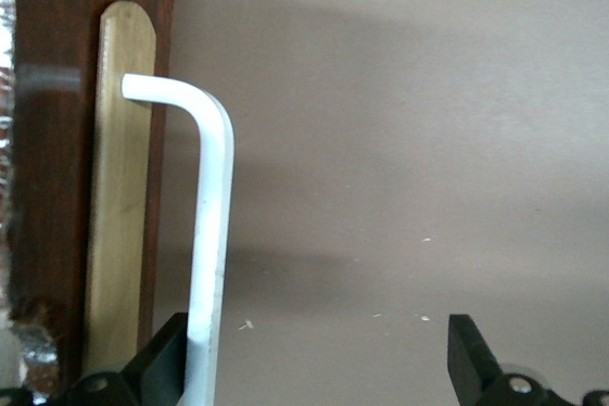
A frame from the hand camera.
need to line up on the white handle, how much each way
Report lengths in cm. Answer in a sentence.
Go 3.3cm to the left and 8.5cm up.
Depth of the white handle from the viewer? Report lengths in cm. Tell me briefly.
12.7cm, roughly.
